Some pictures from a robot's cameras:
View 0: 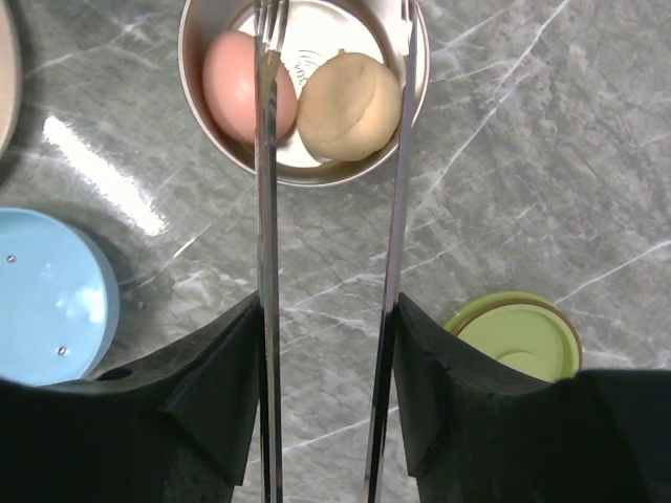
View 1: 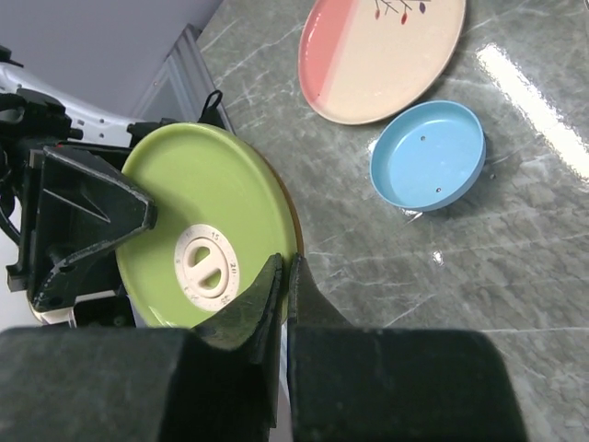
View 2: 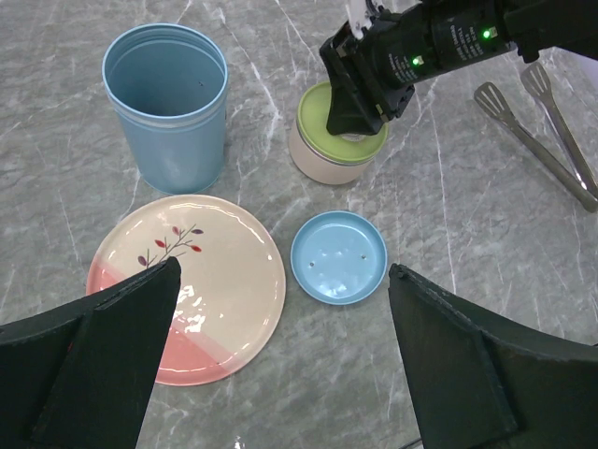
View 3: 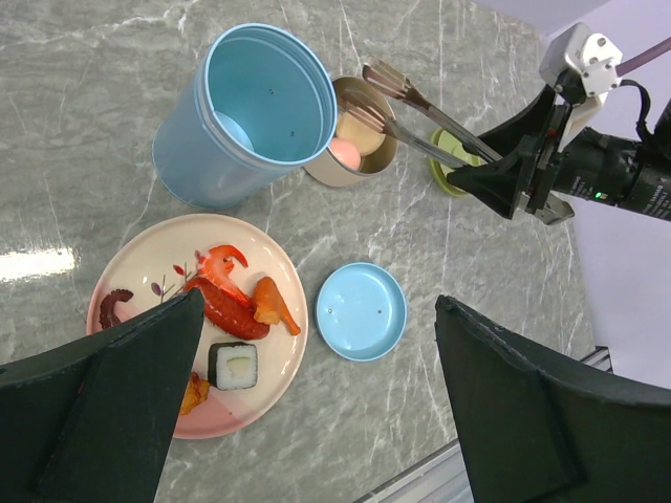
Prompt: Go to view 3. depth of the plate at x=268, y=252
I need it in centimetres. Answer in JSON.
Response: {"estimate_cm": 43.5}

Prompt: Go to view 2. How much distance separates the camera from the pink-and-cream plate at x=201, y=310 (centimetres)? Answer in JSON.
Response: {"estimate_cm": 39.9}

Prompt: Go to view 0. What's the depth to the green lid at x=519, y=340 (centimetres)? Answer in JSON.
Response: {"estimate_cm": 29.3}

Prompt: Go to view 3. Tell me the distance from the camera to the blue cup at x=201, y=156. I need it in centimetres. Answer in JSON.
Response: {"estimate_cm": 31.0}

